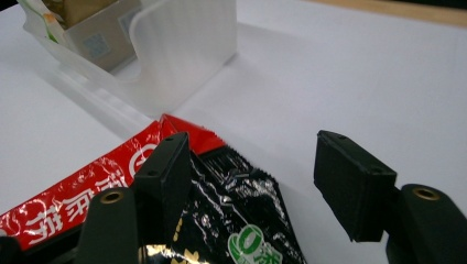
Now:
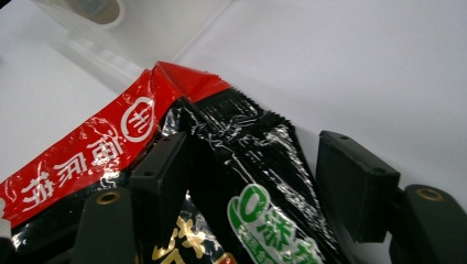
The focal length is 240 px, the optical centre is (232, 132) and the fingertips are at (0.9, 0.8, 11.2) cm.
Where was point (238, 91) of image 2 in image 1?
[232, 149]
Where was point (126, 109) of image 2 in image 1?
[134, 153]
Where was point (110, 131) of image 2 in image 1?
[118, 171]
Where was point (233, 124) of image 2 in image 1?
[230, 176]
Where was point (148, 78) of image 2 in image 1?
[157, 129]
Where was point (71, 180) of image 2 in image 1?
[82, 216]
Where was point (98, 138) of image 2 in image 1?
[107, 176]
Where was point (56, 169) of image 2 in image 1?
[65, 204]
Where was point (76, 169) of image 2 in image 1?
[86, 205]
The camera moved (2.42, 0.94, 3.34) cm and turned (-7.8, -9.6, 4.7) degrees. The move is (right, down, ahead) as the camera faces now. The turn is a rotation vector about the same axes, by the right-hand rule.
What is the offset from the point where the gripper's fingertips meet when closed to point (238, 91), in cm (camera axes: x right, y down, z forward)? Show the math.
Match in image 1: (232, 149)
Lens distortion: small
Without the rotation = (232, 149) rotated by (7.8, 9.6, -4.7) degrees = (273, 115)
Parallax in x = 273 - 238 = 35 px
Pixels from centre = 273 - 232 = 41 px
Depth = (focal length * move right - pixels from centre * move ahead) / parallax = (240 * 2.42 - 41 * 3.34) / 35 = (580.8 - 136.94) / 35 = 443.86 / 35 = 12.7 cm
Right of the camera = (x - centre x) * depth / focal length = (238 - 232) * 12.7 / 240 = 0.3 cm
Down from the camera = (y - centre y) * depth / focal length = (91 - 132) * 12.7 / 240 = -2.2 cm
From the fingertips = (right, down, depth) - fingertips = (0.3, -2.2, 12.7) - (0.9, 0.8, 11.2) = (-0.6, -3.0, 1.5) cm
Between the fingers? no
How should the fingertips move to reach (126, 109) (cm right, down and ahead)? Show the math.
Match in image 1: (134, 153)
Lens distortion: small
Without the rotation = (134, 153) rotated by (7.8, 9.6, -4.7) degrees = (179, 126)
Parallax in x = 179 - 126 = 53 px
Pixels from centre = 179 - 232 = -53 px
Depth = (focal length * move right - pixels from centre * move ahead) / parallax = (240 * 2.42 - (-53) * 3.34) / 53 = (580.8 - (-177.02)) / 53 = 757.82 / 53 = 14.3 cm
Right of the camera = (x - centre x) * depth / focal length = (126 - 232) * 14.3 / 240 = -6.3 cm
Down from the camera = (y - centre y) * depth / focal length = (109 - 132) * 14.3 / 240 = -1.4 cm
From the fingertips = (right, down, depth) - fingertips = (-6.3, -1.4, 14.3) - (0.9, 0.8, 11.2) = (-7.2, -2.2, 3.1) cm
Between the fingers? no
